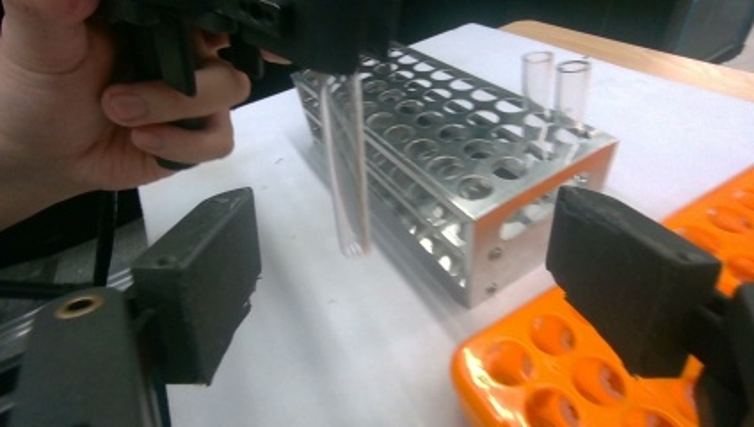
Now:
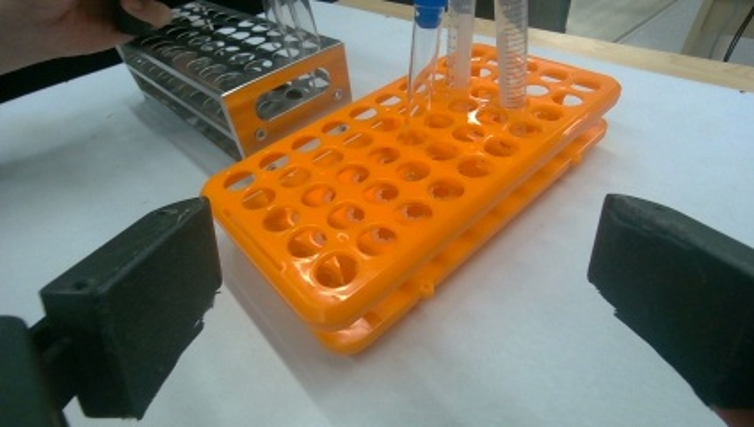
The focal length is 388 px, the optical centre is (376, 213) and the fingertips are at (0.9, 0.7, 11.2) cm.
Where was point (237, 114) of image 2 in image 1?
[481, 236]
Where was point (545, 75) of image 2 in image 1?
out of view
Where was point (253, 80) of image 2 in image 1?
[512, 196]
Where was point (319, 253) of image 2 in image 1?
out of view
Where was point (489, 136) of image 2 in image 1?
out of view
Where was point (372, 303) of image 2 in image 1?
out of view
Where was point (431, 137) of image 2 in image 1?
out of view
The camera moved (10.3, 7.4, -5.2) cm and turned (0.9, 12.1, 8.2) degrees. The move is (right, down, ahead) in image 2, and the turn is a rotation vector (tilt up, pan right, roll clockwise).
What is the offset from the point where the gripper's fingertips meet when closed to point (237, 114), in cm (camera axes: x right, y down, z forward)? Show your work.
In image 1: (481, 236)
Lens distortion: small
With the camera's turn undone = (481, 236) rotated by (-0.9, -12.1, -8.2) degrees = (399, 232)
Shift in x = 399 - 237 = 162 px
Pixels from centre = 399 - 376 = 23 px
Depth = (focal length * move right - pixels from centre * move ahead) / shift = (388 * 10.3 - 23 * (-5.2)) / 162 = (3996.4 - (-119.6)) / 162 = 4116 / 162 = 25.4 cm
Right of the camera = (x - centre x) * depth / focal length = (237 - 376) * 25.4 / 388 = -9.1 cm
Down from the camera = (y - centre y) * depth / focal length = (114 - 213) * 25.4 / 388 = -6.5 cm
Offset = (right, down, depth) - fingertips = (-9.1, -6.5, 25.4) - (0.9, 0.7, 11.2) = (-10.0, -7.2, 14.2) cm
Between the fingers? no
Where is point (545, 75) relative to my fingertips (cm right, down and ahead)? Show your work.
In image 1: out of view, so can't triangulate
Depth: about 27.1 cm
Right of the camera = (x - centre x) * depth / focal length = (545 - 376) * 27.1 / 388 = 11.8 cm
Down from the camera = (y - centre y) * depth / focal length = (75 - 213) * 27.1 / 388 = -9.6 cm
Offset = (right, down, depth) - fingertips = (11.8, -9.6, 27.1) - (0.9, 0.7, 11.2) = (10.9, -10.3, 15.9) cm
Between the fingers? no
